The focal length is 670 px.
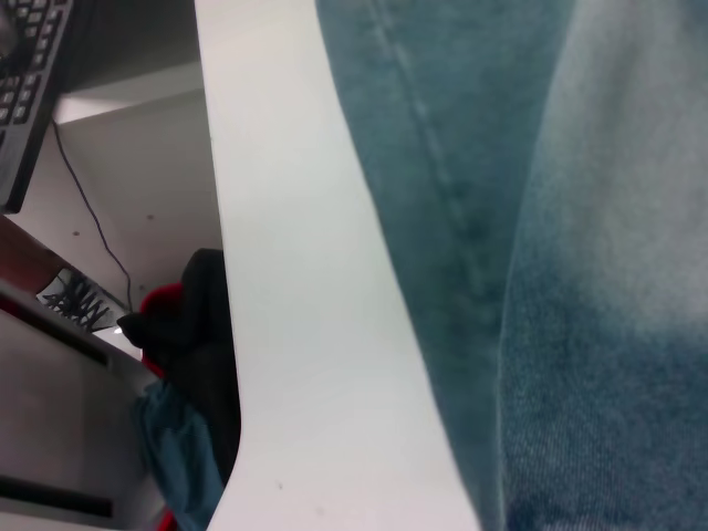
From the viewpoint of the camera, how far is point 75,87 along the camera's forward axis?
0.67 metres

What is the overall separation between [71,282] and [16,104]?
57.1 cm

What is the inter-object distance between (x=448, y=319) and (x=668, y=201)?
92mm

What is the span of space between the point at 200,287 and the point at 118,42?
0.863 ft

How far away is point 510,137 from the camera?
11.23 inches

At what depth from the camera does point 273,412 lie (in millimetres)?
259

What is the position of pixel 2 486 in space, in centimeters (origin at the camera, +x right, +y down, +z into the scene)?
(-26.7, 16.4, 50.3)

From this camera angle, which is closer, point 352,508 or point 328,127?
point 352,508

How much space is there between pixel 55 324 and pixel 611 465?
55.6 cm

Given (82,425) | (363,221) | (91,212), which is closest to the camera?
(363,221)

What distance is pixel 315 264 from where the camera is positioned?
0.925 feet

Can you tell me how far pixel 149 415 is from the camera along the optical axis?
70.1 centimetres

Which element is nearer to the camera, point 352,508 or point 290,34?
point 352,508

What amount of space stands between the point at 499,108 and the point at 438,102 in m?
0.03

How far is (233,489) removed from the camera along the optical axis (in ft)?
0.82

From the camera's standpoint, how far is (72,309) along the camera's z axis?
3.814 feet

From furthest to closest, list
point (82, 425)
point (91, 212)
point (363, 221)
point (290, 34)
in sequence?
point (91, 212) > point (82, 425) > point (290, 34) > point (363, 221)

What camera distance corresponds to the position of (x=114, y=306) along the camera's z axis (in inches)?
45.57

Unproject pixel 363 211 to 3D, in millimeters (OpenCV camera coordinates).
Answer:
(1, -24, 288)

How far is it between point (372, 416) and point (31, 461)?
1.335ft

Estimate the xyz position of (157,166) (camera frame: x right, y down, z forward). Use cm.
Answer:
(-22.3, -11.0, 73.7)

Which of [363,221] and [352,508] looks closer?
[352,508]

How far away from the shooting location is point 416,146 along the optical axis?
0.29 meters
